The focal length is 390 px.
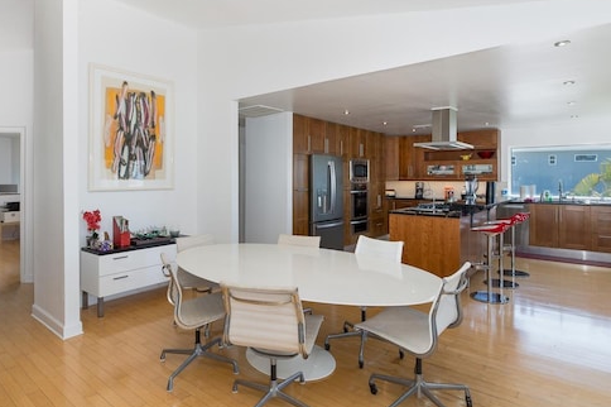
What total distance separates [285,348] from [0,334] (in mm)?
2926

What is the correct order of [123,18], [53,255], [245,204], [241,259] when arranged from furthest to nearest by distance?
[245,204]
[123,18]
[53,255]
[241,259]

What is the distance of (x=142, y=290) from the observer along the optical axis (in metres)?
4.81

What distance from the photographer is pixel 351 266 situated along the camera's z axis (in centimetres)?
284

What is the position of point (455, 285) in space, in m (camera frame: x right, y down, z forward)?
(0.83, 0.45, 2.20)

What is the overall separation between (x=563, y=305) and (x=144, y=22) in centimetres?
564

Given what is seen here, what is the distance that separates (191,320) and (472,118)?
5.53 meters

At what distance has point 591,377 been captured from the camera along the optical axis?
275 centimetres

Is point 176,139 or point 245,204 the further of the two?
point 245,204

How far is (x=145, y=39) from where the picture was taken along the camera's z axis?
14.7ft

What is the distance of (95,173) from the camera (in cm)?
412

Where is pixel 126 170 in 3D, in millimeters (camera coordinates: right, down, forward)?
(-2002, -382, 4384)

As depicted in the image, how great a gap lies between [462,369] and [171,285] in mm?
2130

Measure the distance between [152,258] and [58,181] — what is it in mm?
1241

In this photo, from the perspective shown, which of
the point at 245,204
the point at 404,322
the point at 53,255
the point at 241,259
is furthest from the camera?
the point at 245,204

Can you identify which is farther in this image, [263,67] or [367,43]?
[263,67]

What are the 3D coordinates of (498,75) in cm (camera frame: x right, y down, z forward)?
(189, -126, 376)

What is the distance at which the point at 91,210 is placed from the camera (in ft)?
13.6

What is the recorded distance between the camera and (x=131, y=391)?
2.60 meters

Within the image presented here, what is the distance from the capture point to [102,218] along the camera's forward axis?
4.24m

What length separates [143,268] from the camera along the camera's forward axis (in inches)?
164

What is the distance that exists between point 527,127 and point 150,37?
6765 mm

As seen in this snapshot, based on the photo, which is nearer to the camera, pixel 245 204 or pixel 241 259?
pixel 241 259
